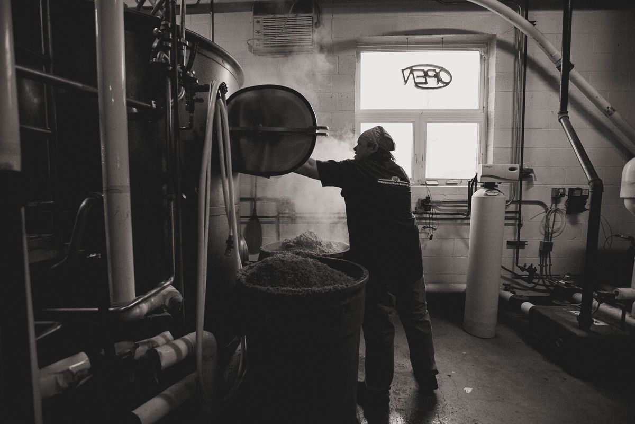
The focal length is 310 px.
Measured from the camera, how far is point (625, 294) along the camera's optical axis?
7.20ft

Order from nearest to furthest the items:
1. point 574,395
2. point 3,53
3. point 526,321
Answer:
1. point 3,53
2. point 574,395
3. point 526,321

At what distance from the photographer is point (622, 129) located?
2.94 meters

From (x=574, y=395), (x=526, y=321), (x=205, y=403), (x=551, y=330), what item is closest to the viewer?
(x=205, y=403)

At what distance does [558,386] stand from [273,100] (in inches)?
97.7

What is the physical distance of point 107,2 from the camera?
41.5 inches

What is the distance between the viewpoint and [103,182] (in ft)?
3.62

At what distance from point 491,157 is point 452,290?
1.45 meters

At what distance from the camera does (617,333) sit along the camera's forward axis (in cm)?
199

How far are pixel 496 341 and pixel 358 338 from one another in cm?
167

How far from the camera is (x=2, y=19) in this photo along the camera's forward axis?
73 centimetres

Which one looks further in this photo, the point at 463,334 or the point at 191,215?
the point at 463,334

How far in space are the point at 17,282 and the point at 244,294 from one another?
0.74 meters

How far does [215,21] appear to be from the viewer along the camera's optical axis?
3.20 metres

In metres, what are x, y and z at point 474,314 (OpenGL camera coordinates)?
(1.31, -0.85, -2.55)

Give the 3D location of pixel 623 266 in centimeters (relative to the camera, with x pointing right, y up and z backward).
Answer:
(314, -56, -315)

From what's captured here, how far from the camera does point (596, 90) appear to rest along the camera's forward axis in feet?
9.95

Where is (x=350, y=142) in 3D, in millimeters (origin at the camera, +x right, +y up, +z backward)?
(337, 721, -3178)

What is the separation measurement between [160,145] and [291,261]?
2.80 ft

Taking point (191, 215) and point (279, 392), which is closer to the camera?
point (279, 392)

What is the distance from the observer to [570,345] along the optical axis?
2.03 metres

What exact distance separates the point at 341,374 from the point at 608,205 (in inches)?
136

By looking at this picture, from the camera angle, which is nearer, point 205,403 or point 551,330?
point 205,403
